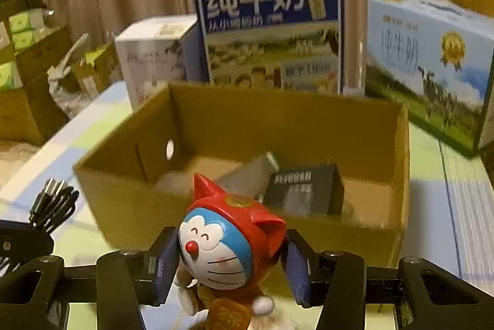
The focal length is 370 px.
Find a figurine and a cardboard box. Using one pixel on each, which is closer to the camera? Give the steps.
Figurine: at (232, 239), depth ≈ 11.8 cm
Cardboard box: at (205, 130), depth ≈ 54.0 cm
Depths: 11.8 < 54.0
Closer to the camera: figurine
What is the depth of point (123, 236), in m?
0.400
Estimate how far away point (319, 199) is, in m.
0.358
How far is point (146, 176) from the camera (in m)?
0.489
